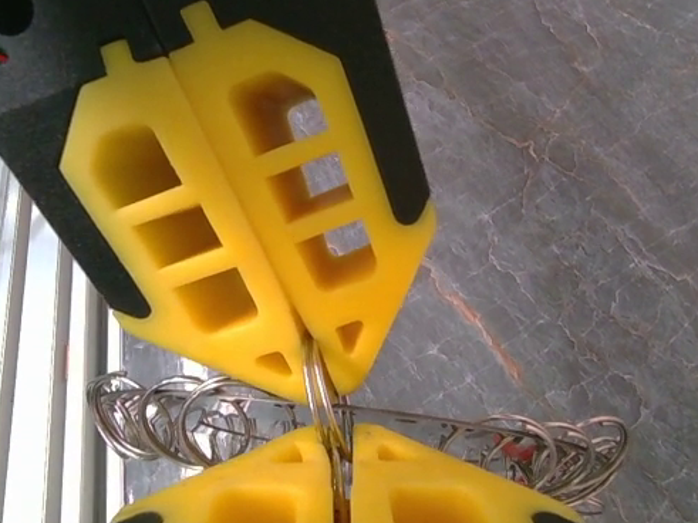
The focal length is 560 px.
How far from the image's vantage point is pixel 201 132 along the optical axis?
0.242 feet

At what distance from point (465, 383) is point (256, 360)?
18.6 centimetres

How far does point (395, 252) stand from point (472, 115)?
265 millimetres

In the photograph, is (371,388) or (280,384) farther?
(371,388)

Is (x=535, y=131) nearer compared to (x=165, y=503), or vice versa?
(x=165, y=503)

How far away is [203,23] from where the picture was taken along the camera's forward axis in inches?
2.69

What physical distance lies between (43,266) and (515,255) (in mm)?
269

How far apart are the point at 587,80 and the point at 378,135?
0.300 meters

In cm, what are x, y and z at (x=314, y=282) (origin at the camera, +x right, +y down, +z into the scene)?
(-0.5, 0.3, 8.8)

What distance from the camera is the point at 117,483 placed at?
26.5 centimetres

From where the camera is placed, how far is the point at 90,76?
0.232 feet

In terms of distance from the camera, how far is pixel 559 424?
22.9 cm

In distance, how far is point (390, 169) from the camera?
0.080 metres

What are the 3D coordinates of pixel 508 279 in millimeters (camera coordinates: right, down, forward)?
(80, 9, 280)

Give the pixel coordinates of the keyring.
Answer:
(494,424)

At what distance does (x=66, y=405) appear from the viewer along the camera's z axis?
28.6 cm

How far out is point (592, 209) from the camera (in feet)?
0.953
